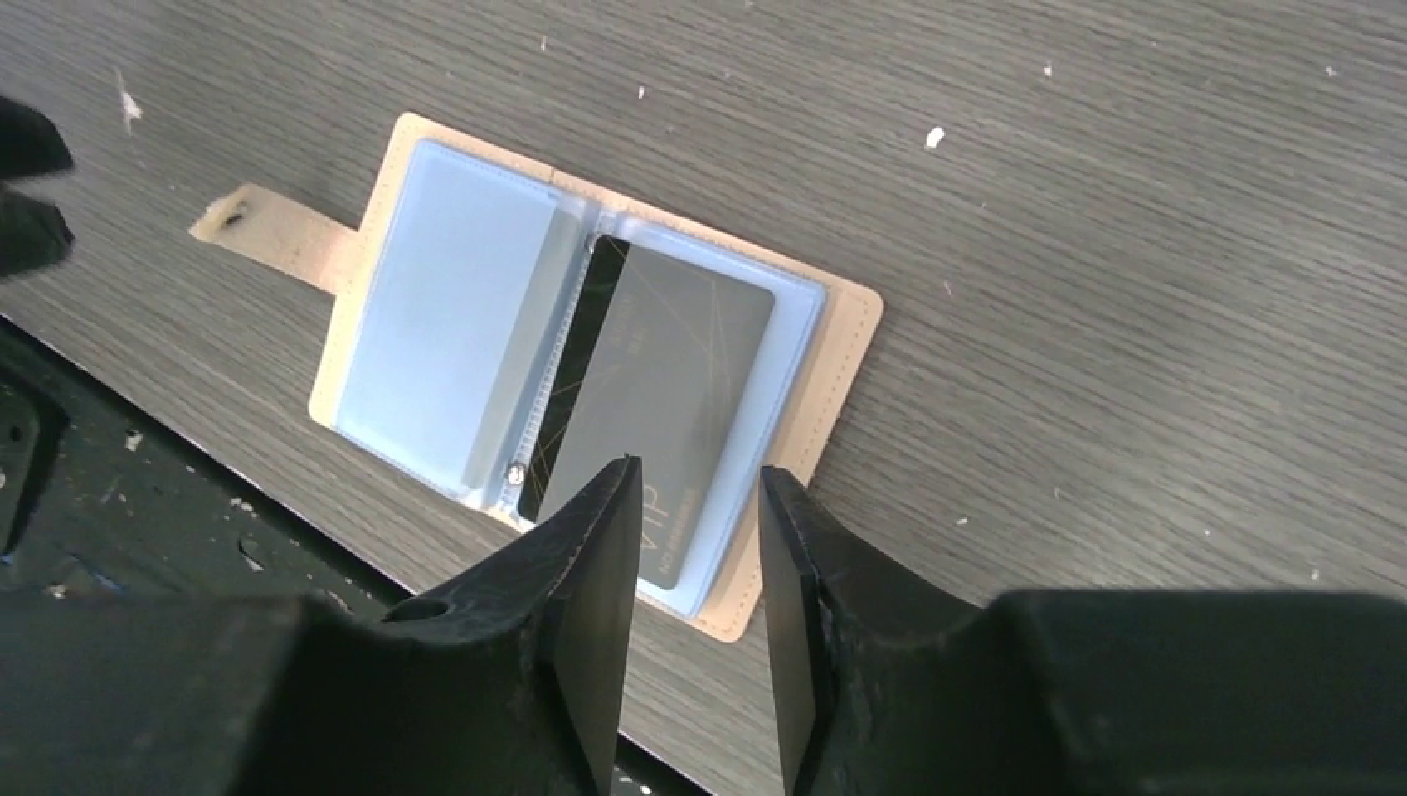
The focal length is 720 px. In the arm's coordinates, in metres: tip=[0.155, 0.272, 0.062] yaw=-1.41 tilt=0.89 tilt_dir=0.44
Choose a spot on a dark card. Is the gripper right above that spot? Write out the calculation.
Dark card: at (681, 330)
Spot straight below the gripper: (756, 455)
Error right in the picture ≈ -0.020 m
Error up in the picture ≈ 0.035 m
Picture right, in the arm's axes = (cos(yaw), sin(yaw)) = (cos(-1.41), sin(-1.41)) = (0.160, -0.987)
Picture up, in the arm's axes = (-sin(yaw), cos(yaw)) = (0.987, 0.160)
Move = error right × picture right + error up × picture up = -0.020 × (0.160, -0.987) + 0.035 × (0.987, 0.160) = (0.031, 0.025) m
New position = tip + move = (0.155, 0.272) + (0.031, 0.025) = (0.186, 0.297) m
Distance to move = √(0.031² + 0.025²) = 0.040 m
Lined up (within 0.02 m)? 0.040 ≥ 0.02, so no
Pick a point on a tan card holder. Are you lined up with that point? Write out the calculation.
Tan card holder: at (256, 223)
Spot straight below the gripper: (756, 455)
Error right in the picture ≈ -0.172 m
Error up in the picture ≈ 0.074 m
Picture right, in the arm's axes = (cos(yaw), sin(yaw)) = (cos(-1.41), sin(-1.41)) = (0.160, -0.987)
Picture up, in the arm's axes = (-sin(yaw), cos(yaw)) = (0.987, 0.160)
Move = error right × picture right + error up × picture up = -0.172 × (0.160, -0.987) + 0.074 × (0.987, 0.160) = (0.046, 0.182) m
New position = tip + move = (0.155, 0.272) + (0.046, 0.182) = (0.201, 0.454) m
Distance to move = √(0.046² + 0.182²) = 0.188 m
Lined up (within 0.02 m)? 0.188 ≥ 0.02, so no
